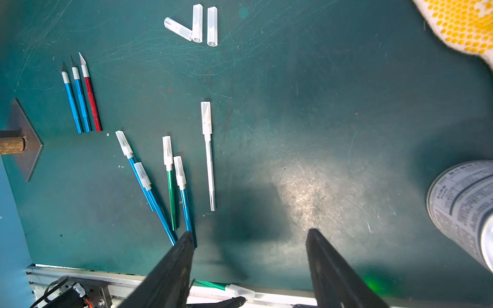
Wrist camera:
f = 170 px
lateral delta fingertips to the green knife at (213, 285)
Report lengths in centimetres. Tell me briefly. Looks like 5.3 cm to the left.
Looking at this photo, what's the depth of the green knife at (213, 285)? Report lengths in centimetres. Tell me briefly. Depth: 26.8 cm.
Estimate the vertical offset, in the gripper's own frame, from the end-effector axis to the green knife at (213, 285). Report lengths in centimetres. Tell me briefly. 21.5 cm down in the wrist view.
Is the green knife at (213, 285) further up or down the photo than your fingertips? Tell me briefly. In the photo, the green knife at (213, 285) appears further down.
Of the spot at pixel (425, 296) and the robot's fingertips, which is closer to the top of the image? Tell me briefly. The robot's fingertips are closer to the top edge than the spot at pixel (425, 296).
